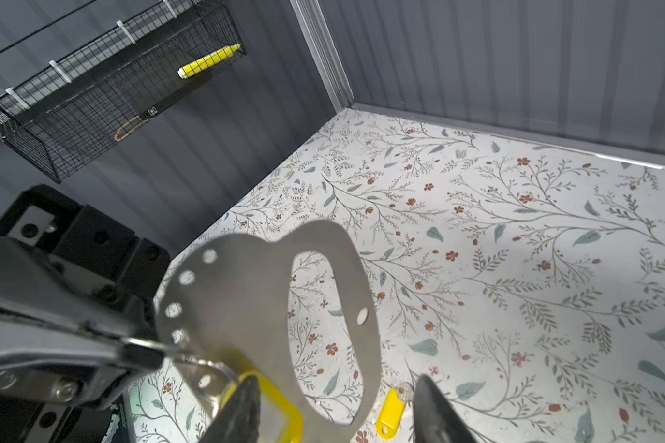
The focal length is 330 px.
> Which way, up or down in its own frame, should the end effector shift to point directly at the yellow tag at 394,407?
down
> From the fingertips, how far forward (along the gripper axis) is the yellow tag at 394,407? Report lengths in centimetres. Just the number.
16.1
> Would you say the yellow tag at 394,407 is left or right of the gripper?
right
